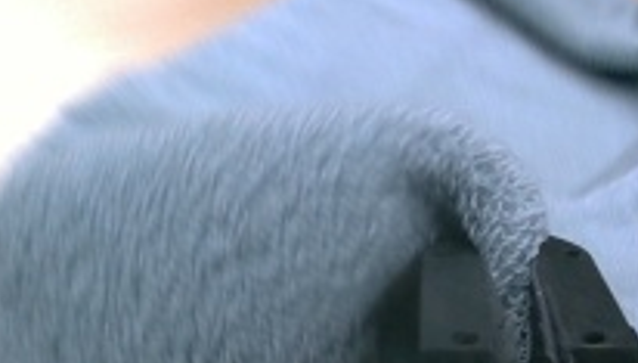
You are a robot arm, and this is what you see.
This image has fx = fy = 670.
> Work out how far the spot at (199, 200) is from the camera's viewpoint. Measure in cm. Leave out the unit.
14.8
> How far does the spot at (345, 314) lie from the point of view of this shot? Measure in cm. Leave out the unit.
13.0
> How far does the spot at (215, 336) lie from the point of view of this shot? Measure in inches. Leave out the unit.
5.5
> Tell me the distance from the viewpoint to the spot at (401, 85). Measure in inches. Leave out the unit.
13.3
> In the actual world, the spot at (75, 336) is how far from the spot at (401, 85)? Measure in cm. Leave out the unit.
21.9
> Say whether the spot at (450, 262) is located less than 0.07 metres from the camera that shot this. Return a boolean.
false
